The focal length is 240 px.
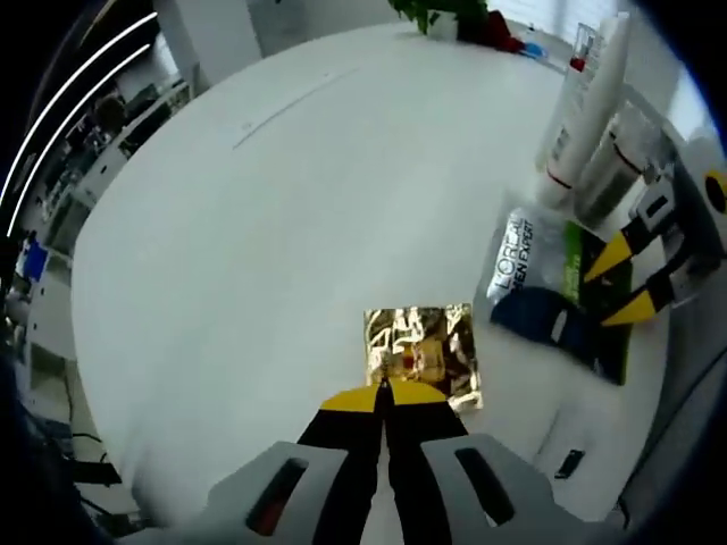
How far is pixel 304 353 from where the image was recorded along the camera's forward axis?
13.4 cm

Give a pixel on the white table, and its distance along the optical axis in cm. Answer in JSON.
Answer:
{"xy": [285, 226], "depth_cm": 17.7}

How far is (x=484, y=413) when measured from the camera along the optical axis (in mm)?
107

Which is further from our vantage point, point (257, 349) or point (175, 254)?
point (175, 254)

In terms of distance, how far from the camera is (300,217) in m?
0.180

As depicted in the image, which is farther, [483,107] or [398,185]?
[483,107]

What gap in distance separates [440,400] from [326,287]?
3.83 inches

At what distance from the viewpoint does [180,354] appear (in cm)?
13.8

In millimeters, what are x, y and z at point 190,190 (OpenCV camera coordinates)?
(-220, -100, 225)

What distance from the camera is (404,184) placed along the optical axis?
0.605 ft

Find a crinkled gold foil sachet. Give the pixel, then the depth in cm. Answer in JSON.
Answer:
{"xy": [420, 354], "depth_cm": 12.8}

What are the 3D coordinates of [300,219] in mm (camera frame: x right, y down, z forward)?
(-53, -40, 179)

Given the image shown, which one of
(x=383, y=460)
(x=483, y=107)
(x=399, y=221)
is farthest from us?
(x=483, y=107)

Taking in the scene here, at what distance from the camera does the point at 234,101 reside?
359 millimetres

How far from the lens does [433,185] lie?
182 mm

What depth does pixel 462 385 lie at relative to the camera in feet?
0.382

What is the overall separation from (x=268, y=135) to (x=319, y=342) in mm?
258

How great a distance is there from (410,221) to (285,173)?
13.0 cm

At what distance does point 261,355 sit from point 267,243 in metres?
0.084
